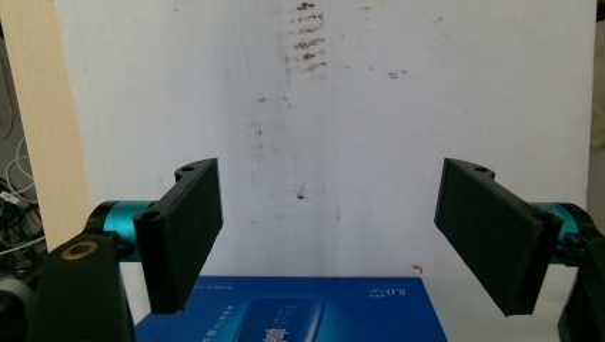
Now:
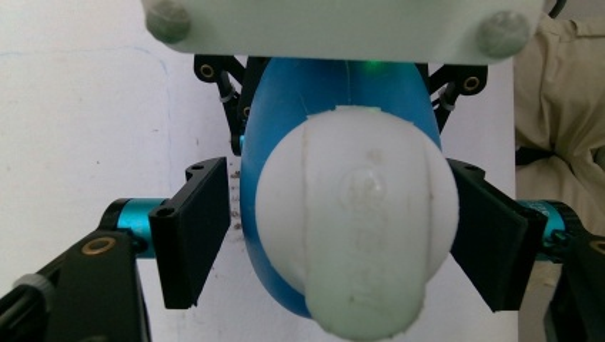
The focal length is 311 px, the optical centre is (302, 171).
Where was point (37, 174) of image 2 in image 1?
[126, 28]
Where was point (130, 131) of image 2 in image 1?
out of view
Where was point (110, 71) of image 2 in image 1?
out of view
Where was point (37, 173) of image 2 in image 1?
[126, 26]
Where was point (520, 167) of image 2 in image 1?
[598, 22]
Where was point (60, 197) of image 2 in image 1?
[147, 46]
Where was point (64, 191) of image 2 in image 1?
[150, 41]
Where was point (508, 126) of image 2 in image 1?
out of view
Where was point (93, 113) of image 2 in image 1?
out of view
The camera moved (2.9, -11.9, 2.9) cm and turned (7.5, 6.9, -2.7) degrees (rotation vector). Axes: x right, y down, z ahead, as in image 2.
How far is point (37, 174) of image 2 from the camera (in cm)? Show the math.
Same point in image 1: (126, 28)
Lens distortion: small
Corrected for the turn = (126, 28) rotated by (-7.5, -6.9, 2.7) degrees = (90, 57)
Shift in y = 57 − 174 = -117 px
Pixels from centre = 57 − 171 = -114 px
Depth = (focal length × move down − pixels from centre × move ahead) ÷ shift = (311 × (-11.9) − (-114) × 2.9) ÷ (-117) = (-3700.9 − (-330.6)) ÷ (-117) = -3370.3 ÷ (-117) = 28.8 cm
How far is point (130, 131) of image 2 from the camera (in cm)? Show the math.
Same point in image 1: out of view, so can't triangulate
Depth ≈ 27.6 cm
